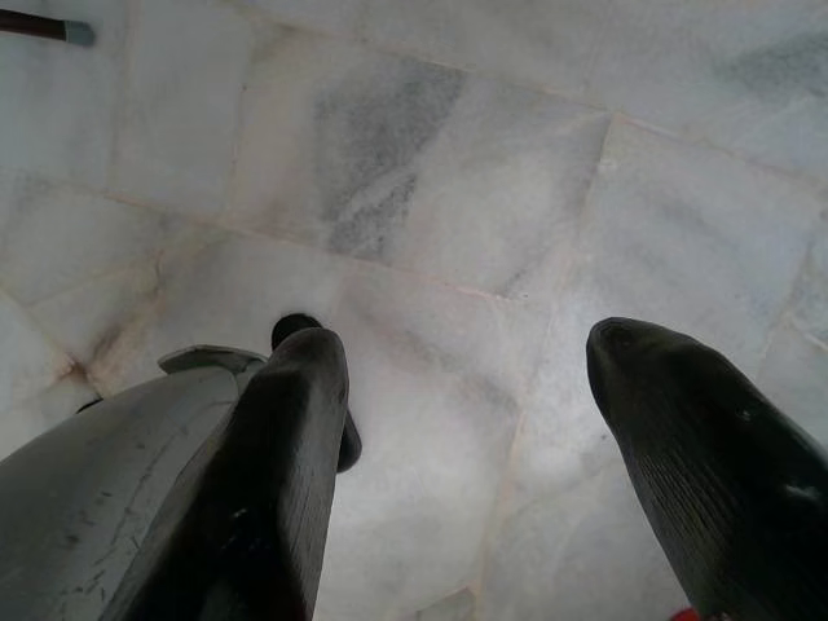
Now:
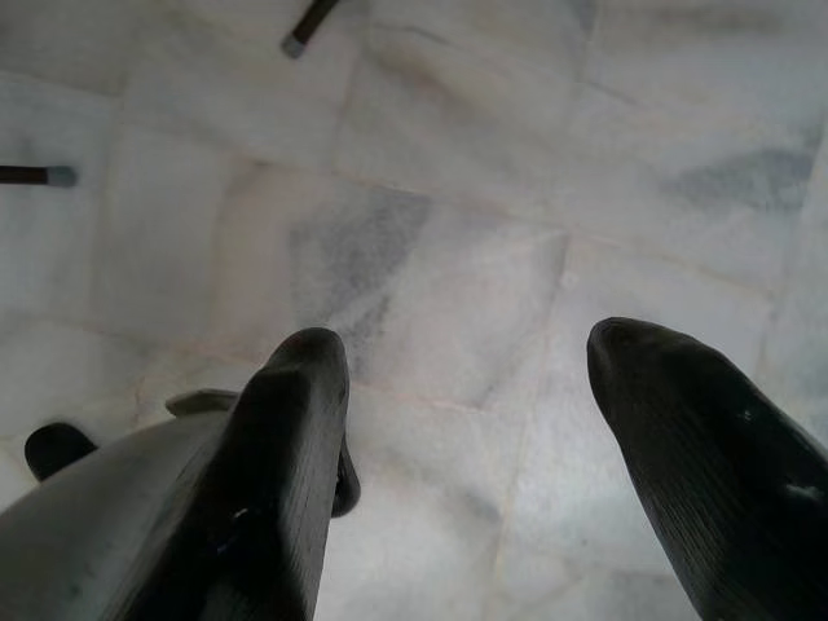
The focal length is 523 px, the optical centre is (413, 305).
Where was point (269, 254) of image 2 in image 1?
[293, 126]
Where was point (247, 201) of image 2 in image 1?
[271, 68]
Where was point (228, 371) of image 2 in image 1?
[248, 247]
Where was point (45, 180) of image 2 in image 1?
[63, 36]
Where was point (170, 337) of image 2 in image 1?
[190, 208]
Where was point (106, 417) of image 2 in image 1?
[126, 287]
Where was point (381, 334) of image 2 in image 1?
[405, 215]
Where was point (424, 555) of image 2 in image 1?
[440, 440]
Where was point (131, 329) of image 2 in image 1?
[150, 198]
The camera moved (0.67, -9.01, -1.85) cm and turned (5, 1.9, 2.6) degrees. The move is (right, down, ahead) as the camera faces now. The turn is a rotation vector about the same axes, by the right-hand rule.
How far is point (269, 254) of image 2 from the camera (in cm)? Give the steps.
Match in image 1: (293, 126)
Lens distortion: small
Without the rotation = (293, 126) rotated by (-5, -1.9, -2.6) degrees = (271, 180)
Shift in y = 180 - 254 = -74 px
Pixels from centre = 180 - 305 = -125 px
Depth = (focal length · move down - pixels from centre · move ahead) / shift = (523 · (-9.01) - (-125) · (-1.85)) / (-74) = (-4712.23 - 231.25) / (-74) = -4943.48 / (-74) = 66.8 cm
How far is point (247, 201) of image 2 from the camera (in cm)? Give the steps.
Match in image 1: (271, 68)
Lens distortion: small
Without the rotation = (271, 68) rotated by (-5, -1.9, -2.6) degrees = (248, 126)
Shift in y = 126 - 201 = -75 px
Pixels from centre = 126 - 305 = -179 px
Depth = (focal length · move down - pixels from centre · move ahead) / shift = (523 · (-9.01) - (-179) · (-1.85)) / (-75) = (-4712.23 - 331.15) / (-75) = -5043.38 / (-75) = 67.2 cm
